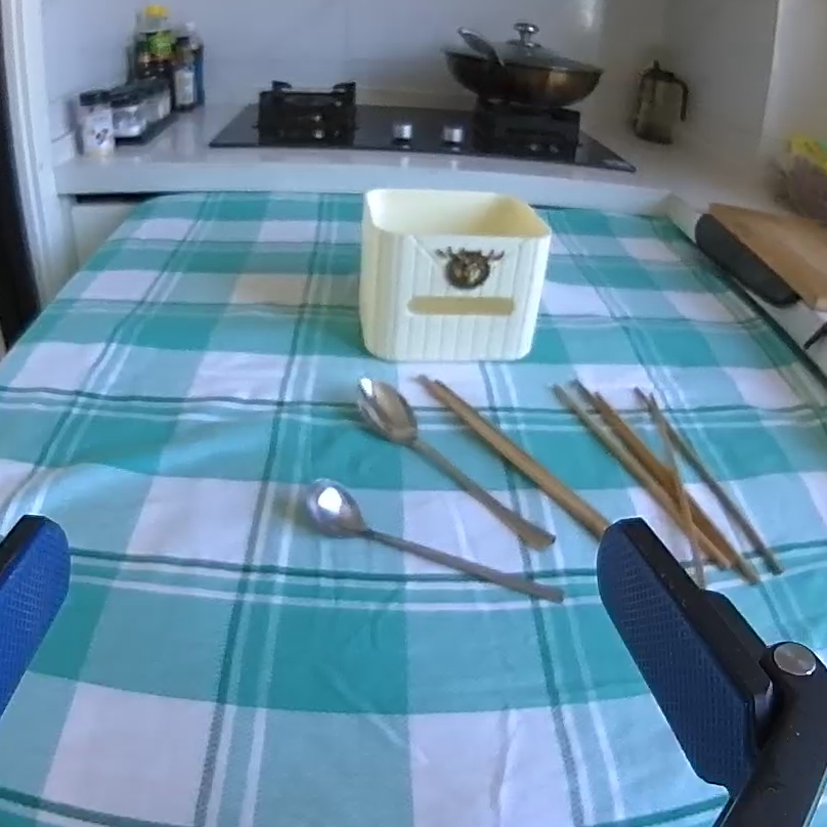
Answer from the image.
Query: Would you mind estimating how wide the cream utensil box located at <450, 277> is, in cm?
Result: Around 16.4cm.
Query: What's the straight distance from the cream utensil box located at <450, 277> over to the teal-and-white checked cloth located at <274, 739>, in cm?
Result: Around 38.7cm.
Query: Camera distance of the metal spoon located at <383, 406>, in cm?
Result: Around 48.9cm.
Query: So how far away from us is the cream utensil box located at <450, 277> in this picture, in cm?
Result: Around 53.3cm.
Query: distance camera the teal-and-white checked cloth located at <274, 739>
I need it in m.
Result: Around 0.271m.
